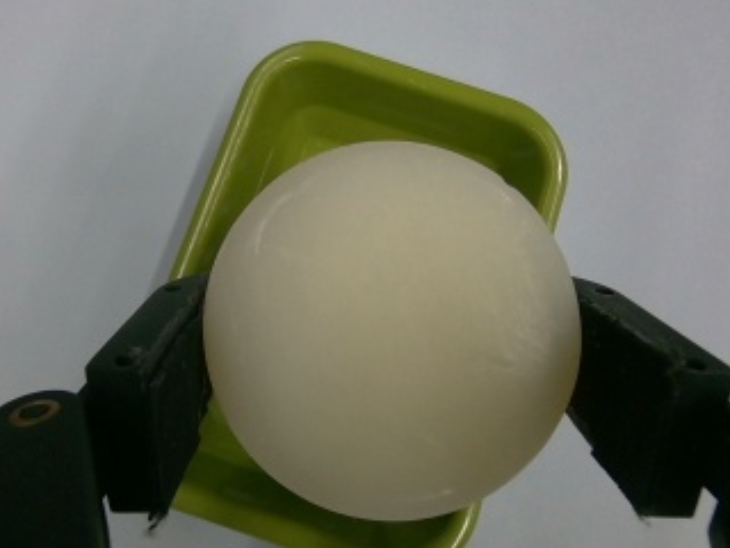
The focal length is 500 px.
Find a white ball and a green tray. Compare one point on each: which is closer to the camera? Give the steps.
White ball: pixel (393, 313), depth ≈ 7.6 cm
Green tray: pixel (329, 97), depth ≈ 15.0 cm
Comparison: 7.6 < 15.0
Closer to the camera: white ball
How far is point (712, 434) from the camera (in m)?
0.07
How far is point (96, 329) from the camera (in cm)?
15.7
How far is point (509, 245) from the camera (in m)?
0.08
